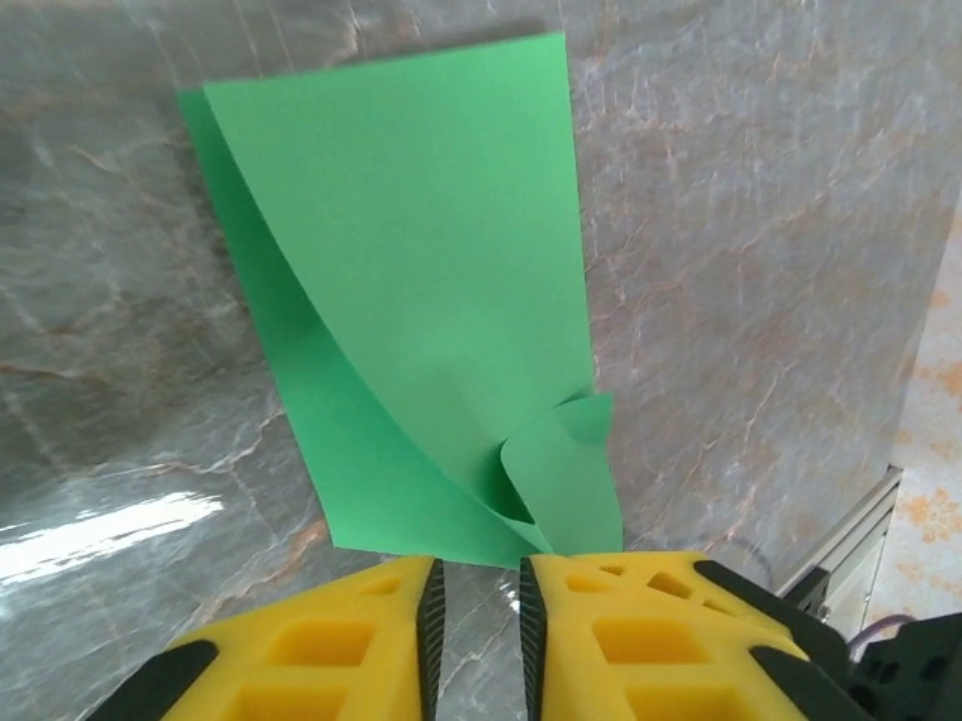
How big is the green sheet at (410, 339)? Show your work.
Actual size ~ 12.5 cm
Edge pixels: (371, 65), (442, 556)
Size in pixels = sqrt((442 - 371)**2 + (556 - 65)**2) = 496 px
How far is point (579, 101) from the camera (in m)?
0.162
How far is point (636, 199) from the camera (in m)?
0.190
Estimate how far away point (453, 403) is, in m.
0.155
